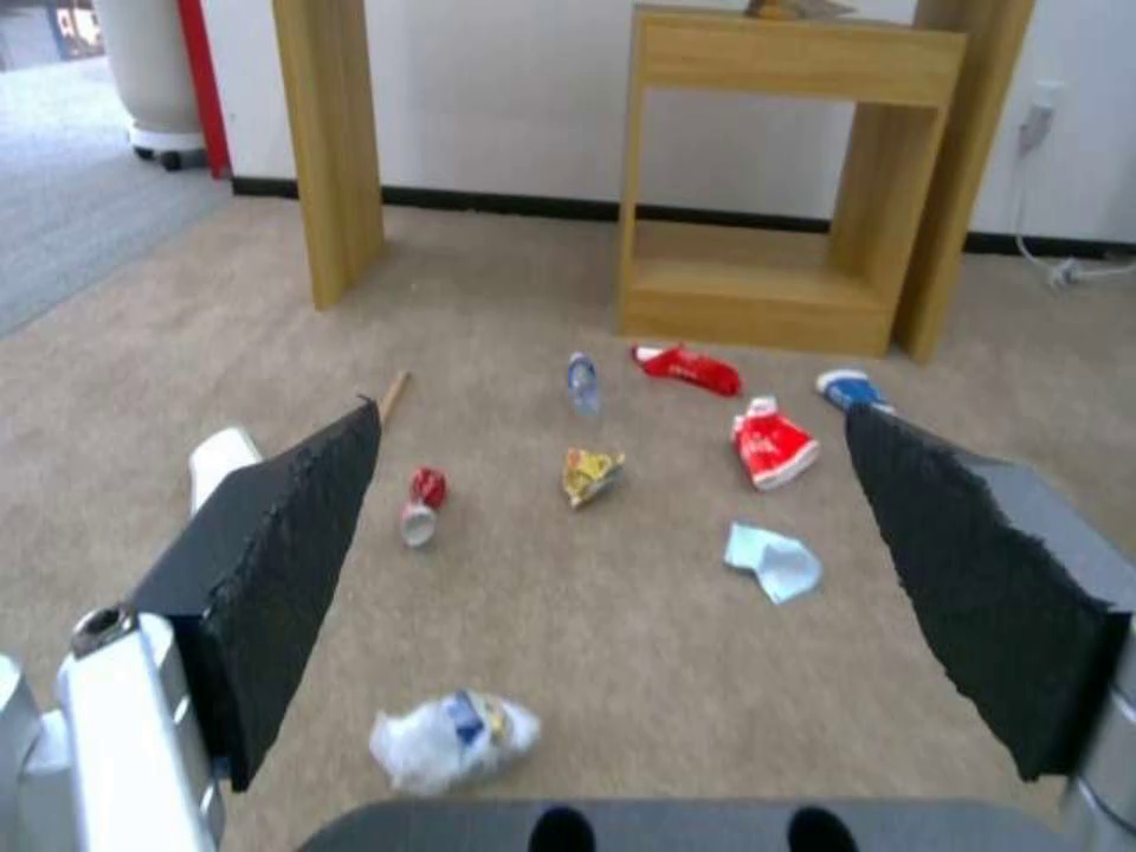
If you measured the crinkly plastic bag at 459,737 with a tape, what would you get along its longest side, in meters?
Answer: close to 0.16 meters
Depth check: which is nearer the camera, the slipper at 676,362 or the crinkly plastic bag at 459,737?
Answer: Should be the crinkly plastic bag.
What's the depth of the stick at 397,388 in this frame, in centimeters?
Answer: It's 105 centimeters away.
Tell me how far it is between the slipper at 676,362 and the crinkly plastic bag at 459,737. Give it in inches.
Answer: About 28 inches apart.
